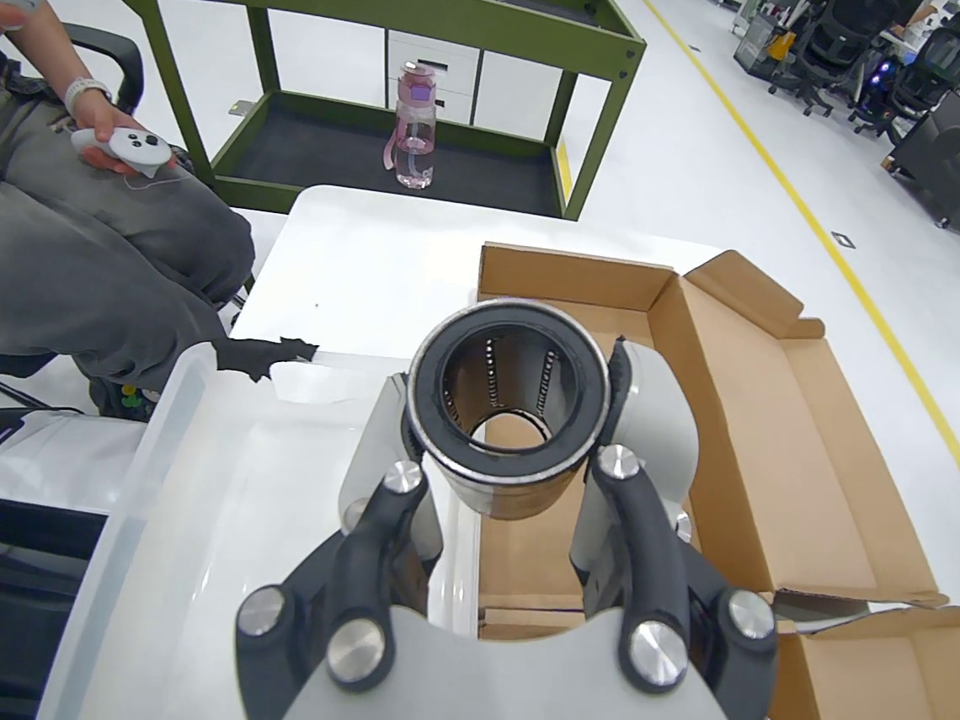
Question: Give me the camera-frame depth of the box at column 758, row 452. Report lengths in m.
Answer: 0.343 metres

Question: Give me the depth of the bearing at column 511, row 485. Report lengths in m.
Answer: 0.098 metres

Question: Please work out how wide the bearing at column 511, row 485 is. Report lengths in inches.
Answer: 2.1 inches

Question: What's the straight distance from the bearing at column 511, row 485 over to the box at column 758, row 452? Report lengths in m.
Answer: 0.323 metres

